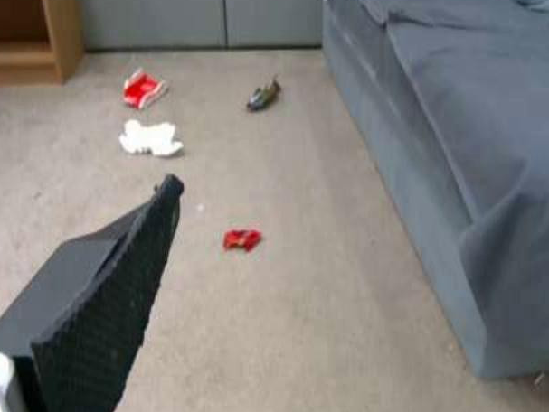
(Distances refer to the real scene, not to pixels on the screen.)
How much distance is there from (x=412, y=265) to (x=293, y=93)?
2.572ft

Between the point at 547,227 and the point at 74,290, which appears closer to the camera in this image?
the point at 74,290

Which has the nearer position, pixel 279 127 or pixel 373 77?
pixel 373 77

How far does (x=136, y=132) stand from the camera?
1.21m

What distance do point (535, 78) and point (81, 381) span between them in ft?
2.35

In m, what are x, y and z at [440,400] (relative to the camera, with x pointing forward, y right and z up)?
(0.633, 0.249, -0.219)

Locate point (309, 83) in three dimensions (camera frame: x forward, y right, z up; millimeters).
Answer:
(1566, 129, 323)

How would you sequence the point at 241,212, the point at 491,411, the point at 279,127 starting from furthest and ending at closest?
the point at 279,127 > the point at 241,212 > the point at 491,411

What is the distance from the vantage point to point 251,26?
1.82m

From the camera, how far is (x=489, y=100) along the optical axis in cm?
56.8

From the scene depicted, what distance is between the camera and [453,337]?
2.332ft

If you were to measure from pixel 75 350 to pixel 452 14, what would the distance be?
98.5 cm

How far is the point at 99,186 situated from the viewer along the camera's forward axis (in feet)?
3.56

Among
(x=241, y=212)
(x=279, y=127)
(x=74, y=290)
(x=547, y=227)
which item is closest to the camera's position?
(x=74, y=290)

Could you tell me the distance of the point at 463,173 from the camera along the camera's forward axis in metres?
0.56

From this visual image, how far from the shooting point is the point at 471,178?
0.55 meters

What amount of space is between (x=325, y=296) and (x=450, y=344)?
0.733ft

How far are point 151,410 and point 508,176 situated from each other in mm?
527

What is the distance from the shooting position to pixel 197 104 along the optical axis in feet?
4.70

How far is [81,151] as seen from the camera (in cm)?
121.5

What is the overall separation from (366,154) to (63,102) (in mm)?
932

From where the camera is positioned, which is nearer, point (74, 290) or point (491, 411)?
point (74, 290)

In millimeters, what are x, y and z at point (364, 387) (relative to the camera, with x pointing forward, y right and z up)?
(659, 137, -207)
